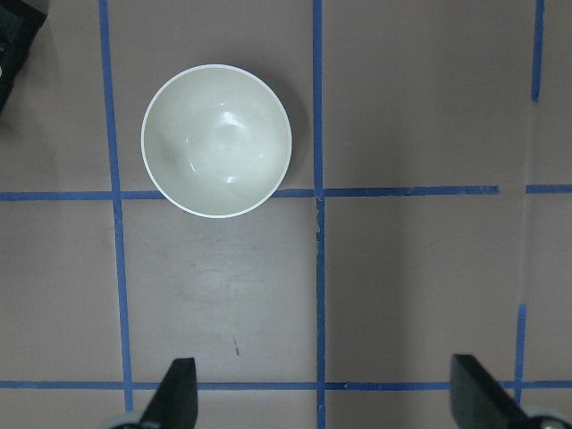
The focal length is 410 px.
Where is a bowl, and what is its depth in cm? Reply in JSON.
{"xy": [217, 134], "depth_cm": 48.3}
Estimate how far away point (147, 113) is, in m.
0.427
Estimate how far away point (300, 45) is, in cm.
47.6
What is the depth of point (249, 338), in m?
0.514
